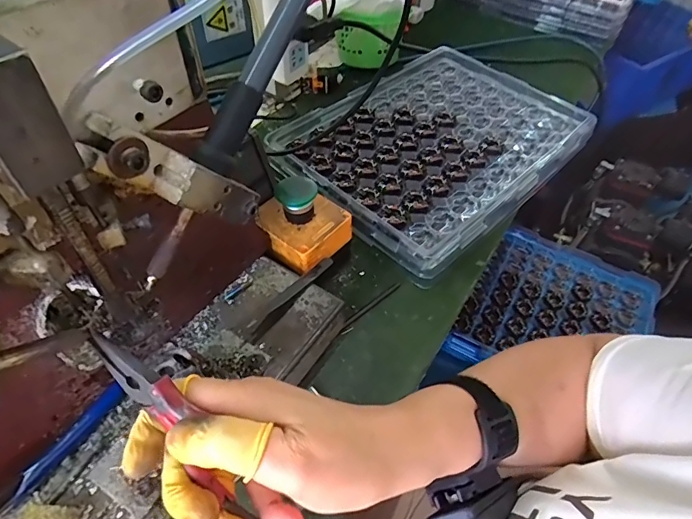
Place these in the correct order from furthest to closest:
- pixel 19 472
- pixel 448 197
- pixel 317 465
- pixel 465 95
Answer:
pixel 465 95, pixel 448 197, pixel 19 472, pixel 317 465

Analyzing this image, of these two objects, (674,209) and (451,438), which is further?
(674,209)

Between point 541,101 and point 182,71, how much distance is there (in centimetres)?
58.0

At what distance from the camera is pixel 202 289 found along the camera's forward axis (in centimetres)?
37.8

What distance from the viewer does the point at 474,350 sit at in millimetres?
663

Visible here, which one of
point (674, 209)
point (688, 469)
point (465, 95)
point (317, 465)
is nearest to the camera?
point (317, 465)

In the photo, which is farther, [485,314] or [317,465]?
[485,314]

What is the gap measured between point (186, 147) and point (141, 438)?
0.139 m

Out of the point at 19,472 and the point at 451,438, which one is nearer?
the point at 451,438

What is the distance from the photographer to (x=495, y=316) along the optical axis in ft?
2.276

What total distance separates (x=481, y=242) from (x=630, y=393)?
253mm

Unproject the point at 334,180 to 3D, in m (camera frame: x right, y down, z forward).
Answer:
(-0.013, -0.091, 0.518)

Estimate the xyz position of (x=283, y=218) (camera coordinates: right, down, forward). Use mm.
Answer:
(-59, -40, 434)

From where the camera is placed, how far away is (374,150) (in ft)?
1.839

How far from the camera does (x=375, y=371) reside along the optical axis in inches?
16.05

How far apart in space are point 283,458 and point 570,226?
1056 millimetres

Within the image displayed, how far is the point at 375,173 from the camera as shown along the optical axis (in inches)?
20.91

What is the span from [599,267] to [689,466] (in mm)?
612

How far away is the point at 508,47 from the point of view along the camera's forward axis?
2.836ft

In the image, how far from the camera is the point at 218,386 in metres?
0.219

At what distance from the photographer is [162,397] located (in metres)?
0.210

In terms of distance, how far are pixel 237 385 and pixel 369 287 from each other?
26.5 centimetres

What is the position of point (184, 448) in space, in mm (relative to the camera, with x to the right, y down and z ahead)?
(-68, 79, 192)
